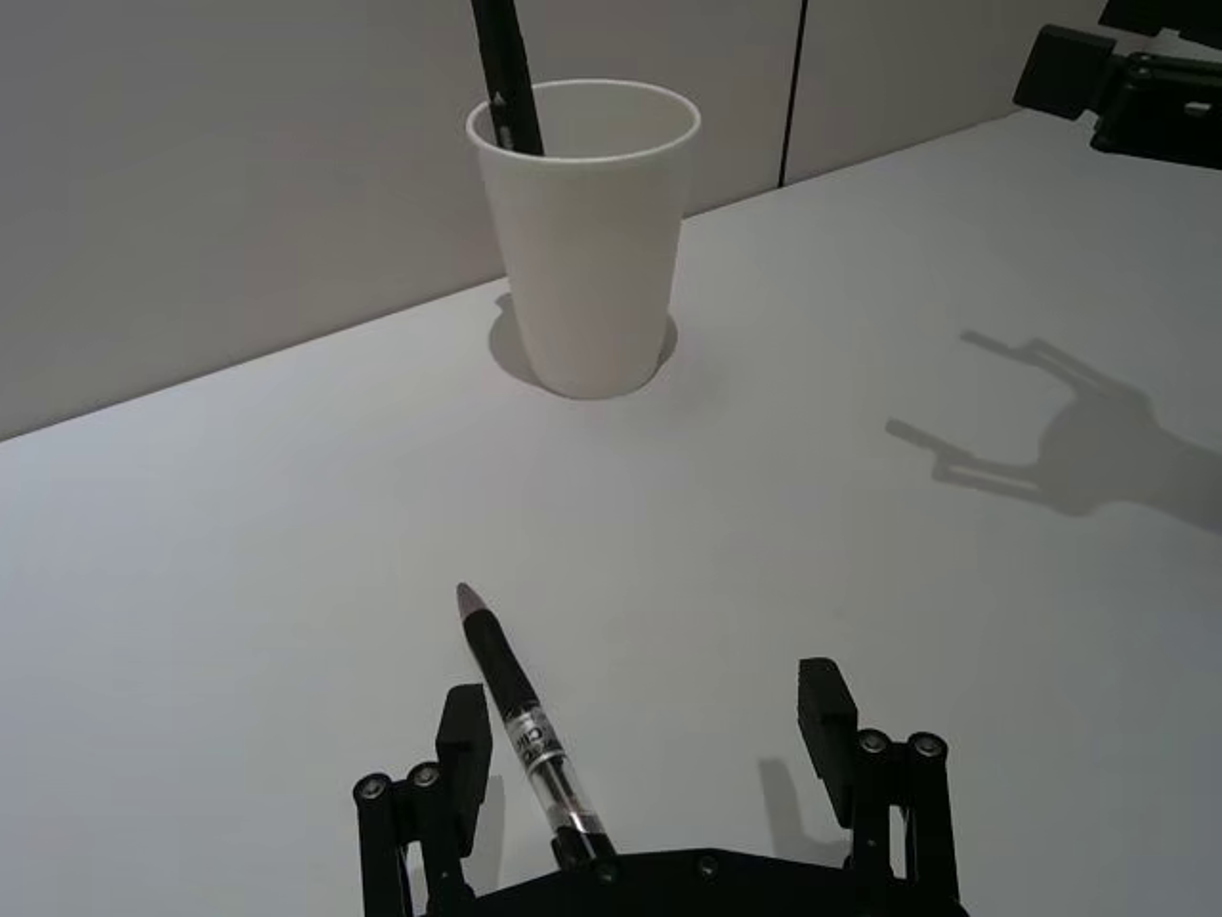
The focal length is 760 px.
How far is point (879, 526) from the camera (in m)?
0.291
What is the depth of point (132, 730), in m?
0.230
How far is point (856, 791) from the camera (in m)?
0.152
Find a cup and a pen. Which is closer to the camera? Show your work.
Cup: pixel (583, 237), depth: about 27.6 cm
Pen: pixel (518, 723), depth: about 22.3 cm
Comparison: 22.3 < 27.6
Closer: pen
